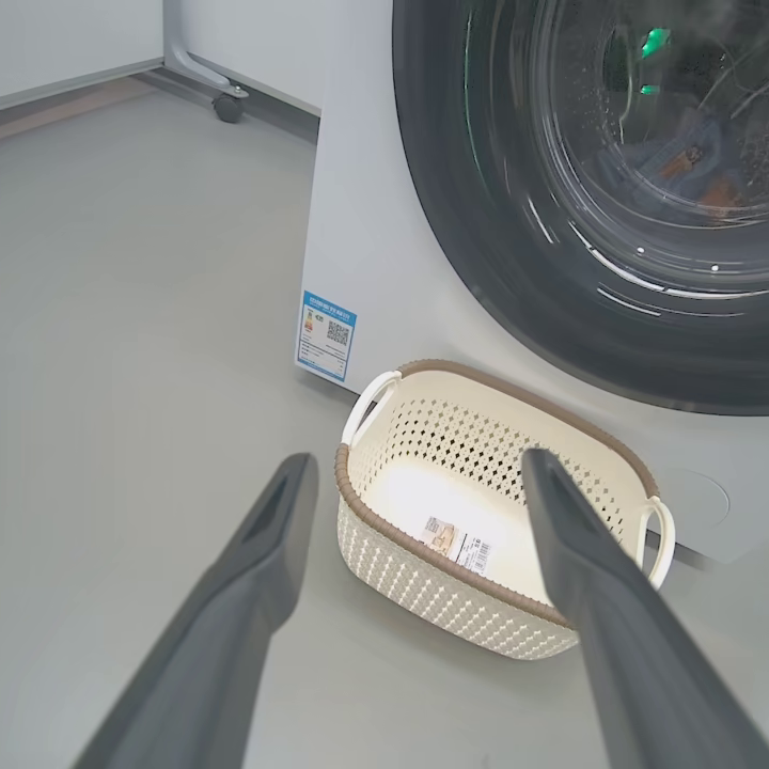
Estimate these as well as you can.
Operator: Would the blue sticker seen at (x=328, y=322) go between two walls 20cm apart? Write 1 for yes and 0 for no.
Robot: 1
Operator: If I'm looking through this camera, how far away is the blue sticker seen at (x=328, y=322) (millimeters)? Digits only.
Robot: 545
